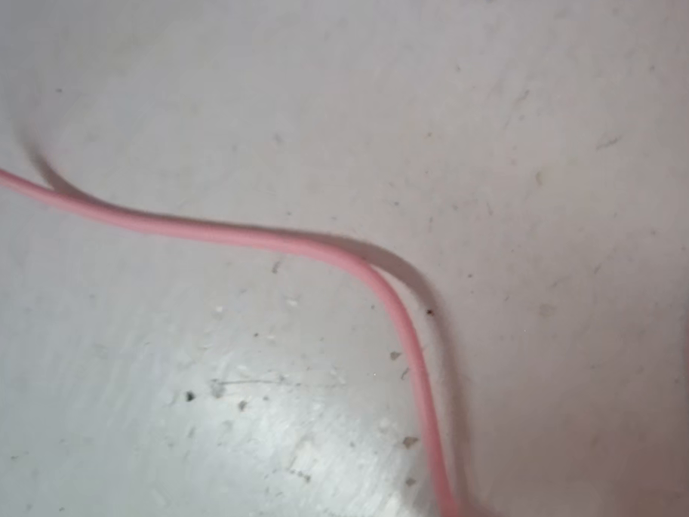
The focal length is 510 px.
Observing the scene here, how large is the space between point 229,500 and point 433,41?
122mm

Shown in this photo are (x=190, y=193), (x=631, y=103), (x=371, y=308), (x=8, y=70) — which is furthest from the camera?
(x=8, y=70)

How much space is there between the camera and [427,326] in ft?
0.396

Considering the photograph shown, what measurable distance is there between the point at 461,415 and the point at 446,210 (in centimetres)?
4.6

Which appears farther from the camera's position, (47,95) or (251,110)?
(47,95)

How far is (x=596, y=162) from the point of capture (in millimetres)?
108

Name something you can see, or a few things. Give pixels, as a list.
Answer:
- pink cable [409,346]

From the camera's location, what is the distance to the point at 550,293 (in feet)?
0.361

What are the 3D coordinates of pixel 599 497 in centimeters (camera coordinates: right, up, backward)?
(5.8, -5.1, -10.3)

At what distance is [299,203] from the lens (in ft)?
0.442

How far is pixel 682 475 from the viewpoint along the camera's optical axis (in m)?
0.097

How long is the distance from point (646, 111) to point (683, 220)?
0.076 feet

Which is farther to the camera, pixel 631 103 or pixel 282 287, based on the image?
pixel 282 287

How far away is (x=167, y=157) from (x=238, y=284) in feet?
0.125

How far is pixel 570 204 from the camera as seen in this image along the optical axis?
4.31 inches

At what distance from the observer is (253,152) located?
0.140 m

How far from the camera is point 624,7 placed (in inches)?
4.22

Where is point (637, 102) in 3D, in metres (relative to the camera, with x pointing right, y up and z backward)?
(0.063, 0.031, -0.105)
